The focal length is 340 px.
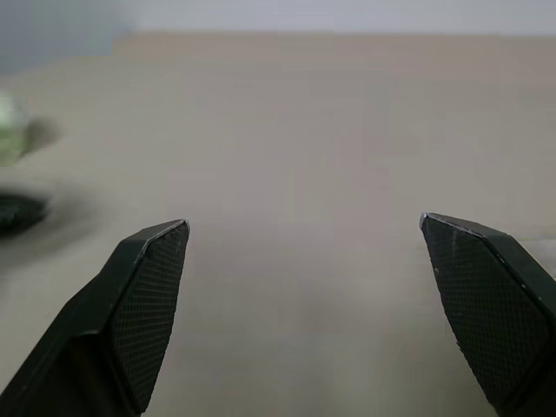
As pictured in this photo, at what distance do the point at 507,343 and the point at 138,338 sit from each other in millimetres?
72

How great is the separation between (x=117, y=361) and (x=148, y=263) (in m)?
0.020

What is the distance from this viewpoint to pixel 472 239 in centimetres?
7.7

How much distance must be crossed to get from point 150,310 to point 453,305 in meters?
0.072

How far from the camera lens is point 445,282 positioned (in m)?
0.089

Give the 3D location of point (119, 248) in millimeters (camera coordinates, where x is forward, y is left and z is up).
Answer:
(73, 33, -9)

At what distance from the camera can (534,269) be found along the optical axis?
66 millimetres

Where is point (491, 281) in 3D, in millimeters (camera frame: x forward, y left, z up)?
(71, -45, -15)

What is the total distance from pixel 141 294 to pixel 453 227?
7.4 centimetres

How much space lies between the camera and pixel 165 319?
0.083 meters

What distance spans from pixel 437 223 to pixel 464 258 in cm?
1.4

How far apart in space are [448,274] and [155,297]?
0.072 meters

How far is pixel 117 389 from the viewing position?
0.206 ft

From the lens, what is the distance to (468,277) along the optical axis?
7.8 cm

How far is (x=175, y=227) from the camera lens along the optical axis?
0.094 m

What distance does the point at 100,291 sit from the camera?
0.063 m

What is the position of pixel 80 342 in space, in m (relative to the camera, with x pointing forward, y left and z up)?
(0.056, 0.032, -0.022)

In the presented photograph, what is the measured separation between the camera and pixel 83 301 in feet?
0.201
